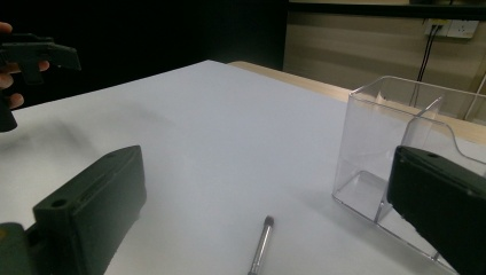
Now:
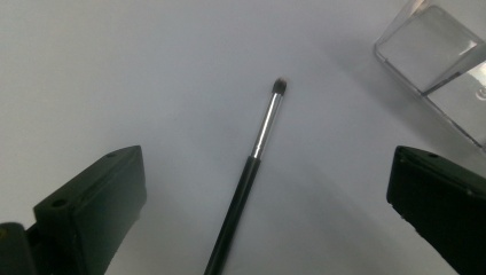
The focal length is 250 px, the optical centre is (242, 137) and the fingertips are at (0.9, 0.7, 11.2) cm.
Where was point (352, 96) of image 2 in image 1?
[324, 227]
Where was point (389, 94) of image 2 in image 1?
[351, 224]
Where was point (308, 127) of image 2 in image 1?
[295, 250]
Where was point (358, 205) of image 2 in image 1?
out of view
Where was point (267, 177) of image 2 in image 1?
out of view
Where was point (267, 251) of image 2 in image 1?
out of view
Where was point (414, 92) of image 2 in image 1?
[368, 222]
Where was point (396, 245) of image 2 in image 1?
out of view
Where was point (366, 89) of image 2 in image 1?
[333, 222]
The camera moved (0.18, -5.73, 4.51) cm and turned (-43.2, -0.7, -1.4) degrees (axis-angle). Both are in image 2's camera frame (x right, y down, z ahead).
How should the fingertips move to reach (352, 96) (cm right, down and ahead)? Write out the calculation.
In image 1: (324, 227)
Lens distortion: small
Corrected for the turn = (324, 227) rotated by (43.2, 0.7, 1.4) degrees = (330, 31)
Disparity in y = 31 − 96 = -65 px
Pixels from centre = 31 − 137 = -106 px
Depth = (focal length × move down − pixels from centre × move ahead) / disparity = (250 × (-5.73) − (-106) × 4.51) / (-65) = (-1432.5 − (-478.06)) / (-65) = -954.44 / (-65) = 14.7 cm
Right of the camera = (x − centre x) × depth / focal length = (352 − 242) × 14.7 / 250 = 6.5 cm
Down from the camera = (y − centre y) × depth / focal length = (96 − 137) × 14.7 / 250 = -2.4 cm
From the fingertips = (right, down, depth) − fingertips = (6.5, -2.4, 14.7) − (0.9, 0.7, 11.2) = (5.6, -3.1, 3.5) cm
If I closed now, would that point be between the fingertips? no
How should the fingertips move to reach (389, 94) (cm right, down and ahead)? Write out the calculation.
In image 1: (351, 224)
Lens distortion: small
Corrected for the turn = (351, 224) rotated by (43.2, 0.7, 1.4) degrees = (358, 29)
Disparity in y = 29 − 94 = -65 px
Pixels from centre = 29 − 137 = -108 px
Depth = (focal length × move down − pixels from centre × move ahead) / disparity = (250 × (-5.73) − (-108) × 4.51) / (-65) = (-1432.5 − (-487.08)) / (-65) = -945.42 / (-65) = 14.5 cm
Right of the camera = (x − centre x) × depth / focal length = (389 − 242) × 14.5 / 250 = 8.5 cm
Down from the camera = (y − centre y) × depth / focal length = (94 − 137) × 14.5 / 250 = -2.5 cm
From the fingertips = (right, down, depth) − fingertips = (8.5, -2.5, 14.5) − (0.9, 0.7, 11.2) = (7.6, -3.2, 3.3) cm
If I closed now, would that point be between the fingertips? no
